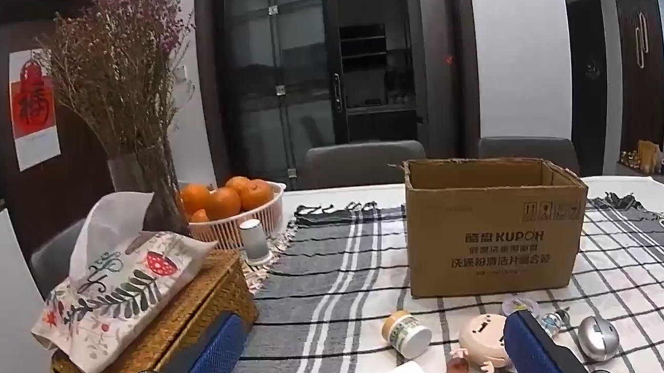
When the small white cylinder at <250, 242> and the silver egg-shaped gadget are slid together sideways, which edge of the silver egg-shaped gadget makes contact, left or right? left
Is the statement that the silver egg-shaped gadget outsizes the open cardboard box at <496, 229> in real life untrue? yes
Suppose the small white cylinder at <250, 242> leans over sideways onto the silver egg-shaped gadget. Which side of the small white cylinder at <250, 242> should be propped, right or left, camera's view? right
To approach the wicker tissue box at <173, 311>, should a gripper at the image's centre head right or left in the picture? left
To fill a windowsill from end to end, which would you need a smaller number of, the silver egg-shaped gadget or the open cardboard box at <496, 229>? the open cardboard box
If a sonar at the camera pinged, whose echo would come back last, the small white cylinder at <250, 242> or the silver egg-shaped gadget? the small white cylinder
